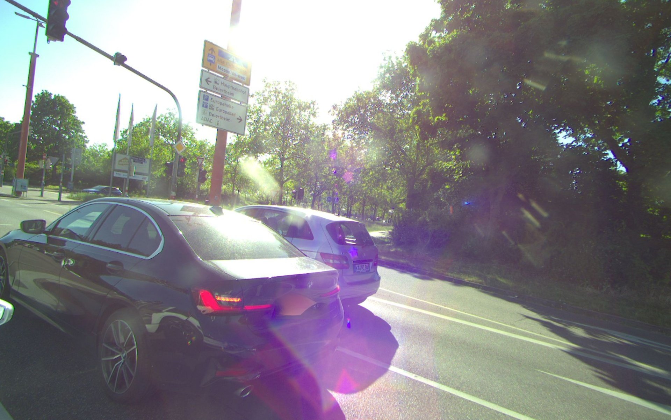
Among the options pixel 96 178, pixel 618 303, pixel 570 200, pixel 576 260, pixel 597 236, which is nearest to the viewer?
pixel 618 303

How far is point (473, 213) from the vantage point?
17.0 m

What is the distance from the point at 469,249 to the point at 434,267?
2278mm

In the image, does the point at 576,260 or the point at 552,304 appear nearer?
the point at 552,304

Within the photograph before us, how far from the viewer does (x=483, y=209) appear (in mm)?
16080

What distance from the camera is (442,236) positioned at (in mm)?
15360

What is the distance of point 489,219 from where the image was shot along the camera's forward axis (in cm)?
1547

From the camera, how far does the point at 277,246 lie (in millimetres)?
3295

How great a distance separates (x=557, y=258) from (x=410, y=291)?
261 inches

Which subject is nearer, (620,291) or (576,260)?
(620,291)

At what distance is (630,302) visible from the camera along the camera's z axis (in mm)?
9838

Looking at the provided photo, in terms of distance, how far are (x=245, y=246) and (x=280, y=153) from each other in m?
32.0

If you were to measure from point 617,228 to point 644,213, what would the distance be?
1.48m

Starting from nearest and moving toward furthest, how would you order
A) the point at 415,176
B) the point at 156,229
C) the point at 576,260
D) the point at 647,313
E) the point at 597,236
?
1. the point at 156,229
2. the point at 647,313
3. the point at 576,260
4. the point at 597,236
5. the point at 415,176

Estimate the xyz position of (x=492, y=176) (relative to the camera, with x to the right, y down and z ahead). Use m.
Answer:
(6.06, -1.60, 13.39)

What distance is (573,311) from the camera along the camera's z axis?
8.88 metres

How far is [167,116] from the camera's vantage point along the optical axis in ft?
130

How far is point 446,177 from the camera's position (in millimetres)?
13955

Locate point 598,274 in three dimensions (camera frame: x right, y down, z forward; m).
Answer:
(8.10, 1.65, 10.70)

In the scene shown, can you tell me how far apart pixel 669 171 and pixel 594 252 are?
3.14 meters

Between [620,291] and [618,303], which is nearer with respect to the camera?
[618,303]

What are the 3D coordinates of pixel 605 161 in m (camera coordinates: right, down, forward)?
(8.42, -1.73, 10.82)

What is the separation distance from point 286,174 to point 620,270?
27.6 meters
